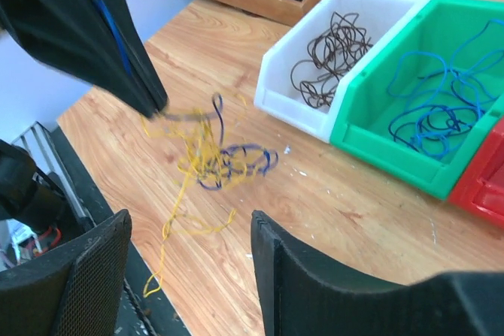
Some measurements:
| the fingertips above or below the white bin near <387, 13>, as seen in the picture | Below. |
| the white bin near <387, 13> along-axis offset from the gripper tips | 0.310 m. |
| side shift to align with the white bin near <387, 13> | Right by 0.220 m. |
